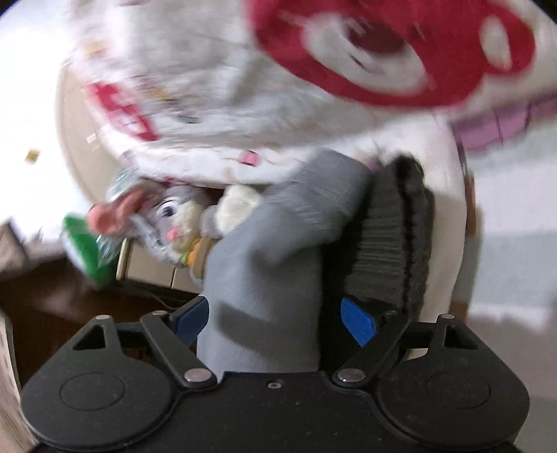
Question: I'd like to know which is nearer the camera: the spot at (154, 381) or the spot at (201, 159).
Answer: The spot at (154, 381) sits closer.

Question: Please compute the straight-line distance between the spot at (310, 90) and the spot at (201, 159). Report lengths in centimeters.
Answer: approx 32.5 cm

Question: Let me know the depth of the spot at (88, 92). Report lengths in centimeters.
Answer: 35.1 cm or so.

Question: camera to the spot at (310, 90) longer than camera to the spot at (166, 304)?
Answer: nope

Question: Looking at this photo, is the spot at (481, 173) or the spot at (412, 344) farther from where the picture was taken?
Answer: The spot at (481, 173) lies farther out.

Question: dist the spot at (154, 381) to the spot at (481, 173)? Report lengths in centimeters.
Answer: About 30.5 cm, straight-line.

